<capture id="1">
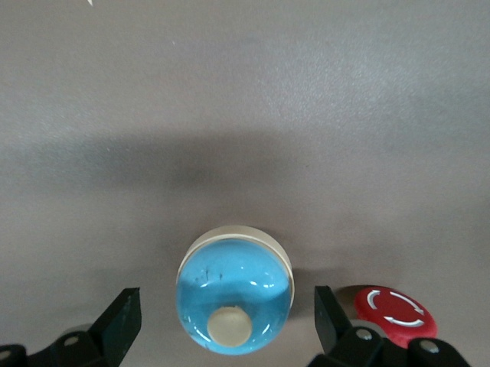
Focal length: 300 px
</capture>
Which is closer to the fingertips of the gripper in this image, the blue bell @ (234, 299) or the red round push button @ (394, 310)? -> the blue bell
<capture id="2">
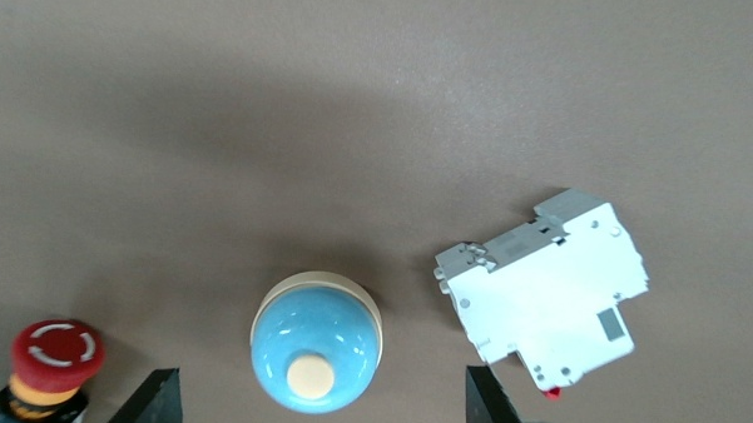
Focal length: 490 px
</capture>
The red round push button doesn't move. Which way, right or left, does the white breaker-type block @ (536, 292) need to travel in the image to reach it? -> left
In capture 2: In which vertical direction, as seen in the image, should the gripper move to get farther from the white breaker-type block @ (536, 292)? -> down
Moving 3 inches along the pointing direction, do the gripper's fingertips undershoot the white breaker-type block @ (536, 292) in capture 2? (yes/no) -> no
